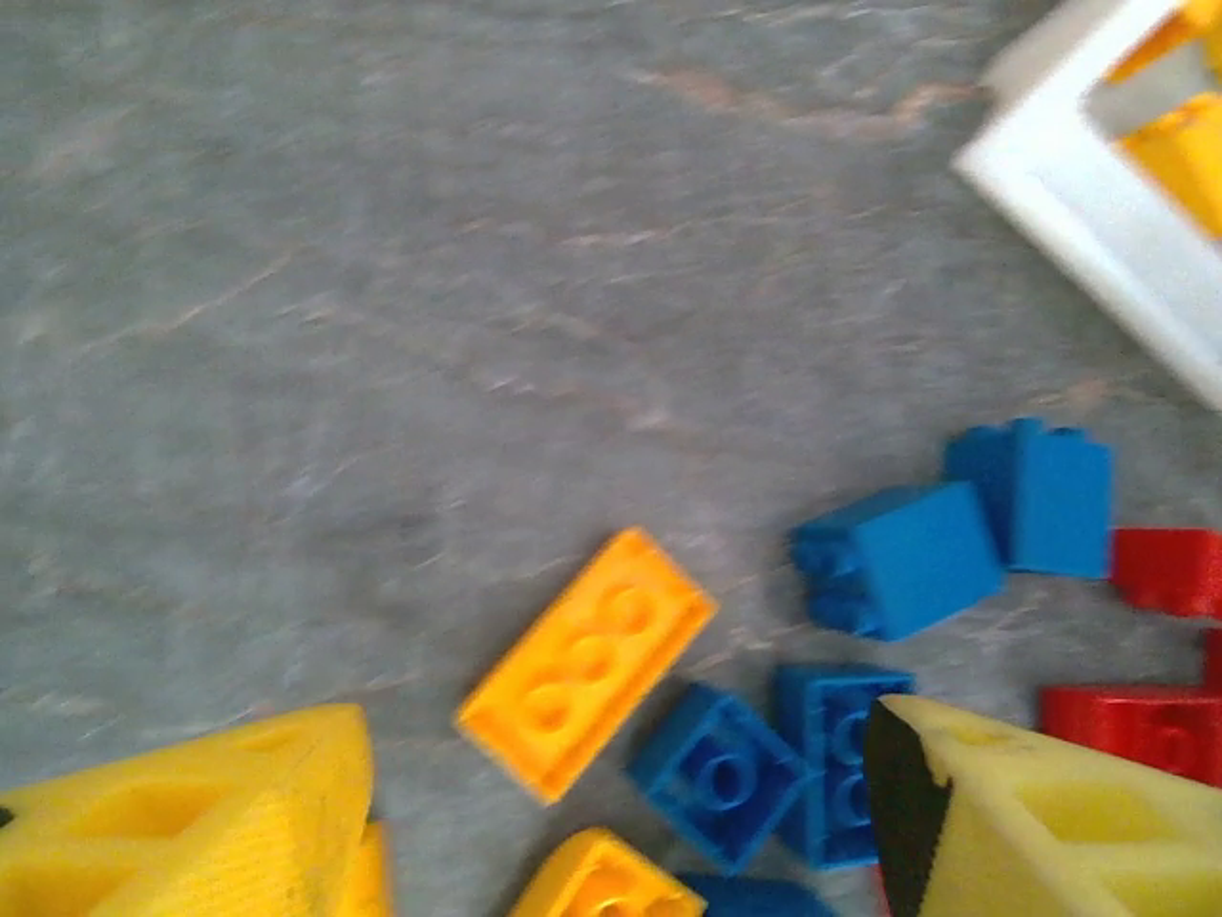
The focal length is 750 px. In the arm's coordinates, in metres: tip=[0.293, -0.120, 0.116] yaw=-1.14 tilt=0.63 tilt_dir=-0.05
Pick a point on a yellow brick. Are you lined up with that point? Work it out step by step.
Yellow brick: pixel (587, 660)
Where the gripper would land if lowered straight down: (483, 635)
Offset right in the image ≈ 0.025 m
Offset up in the image ≈ -0.006 m
Image right, in the arm's axes = (cos(yaw), sin(yaw)) = (cos(-1.14), sin(-1.14)) = (0.418, -0.909)
Image up, in the arm's axes = (-sin(yaw), cos(yaw)) = (0.909, 0.418)
Move = offset right · image right + offset up · image up = 0.025 · (0.418, -0.909) + (-0.006) · (0.909, 0.418) = (0.005, -0.025) m
New position = tip + move = (0.293, -0.120) + (0.005, -0.025) = (0.298, -0.145) m
Length of the move = √(0.005² + (-0.025)²) = 0.025 m
Lined up (within 0.02 m)? 0.025 ≥ 0.02, so no
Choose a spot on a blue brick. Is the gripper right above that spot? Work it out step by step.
Blue brick: pixel (716, 765)
Where the gripper would land if lowered straight down: (483, 635)
Offset right in the image ≈ 0.057 m
Offset up in the image ≈ -0.033 m
Image right, in the arm's axes = (cos(yaw), sin(yaw)) = (cos(-1.14), sin(-1.14)) = (0.418, -0.909)
Image up, in the arm's axes = (-sin(yaw), cos(yaw)) = (0.909, 0.418)
Move = offset right · image right + offset up · image up = 0.057 · (0.418, -0.909) + (-0.033) · (0.909, 0.418) = (-0.006, -0.066) m
New position = tip + move = (0.293, -0.120) + (-0.006, -0.066) = (0.287, -0.186) m
Length of the move = √((-0.006)² + (-0.066)²) = 0.066 m
Lined up (within 0.02 m)? 0.066 ≥ 0.02, so no
